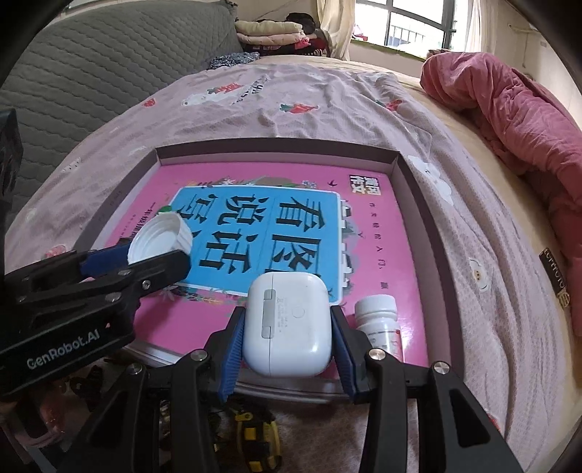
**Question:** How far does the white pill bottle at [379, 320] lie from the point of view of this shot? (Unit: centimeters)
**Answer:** 10.6 centimeters

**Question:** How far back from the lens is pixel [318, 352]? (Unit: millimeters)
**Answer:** 92 millimeters

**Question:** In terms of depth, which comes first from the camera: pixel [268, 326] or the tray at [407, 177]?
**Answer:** pixel [268, 326]

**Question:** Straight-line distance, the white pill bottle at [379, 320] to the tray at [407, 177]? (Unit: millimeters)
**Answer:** 154 millimeters

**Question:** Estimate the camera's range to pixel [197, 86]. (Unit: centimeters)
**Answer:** 50.4 centimeters

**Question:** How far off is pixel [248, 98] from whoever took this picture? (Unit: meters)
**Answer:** 0.396 meters

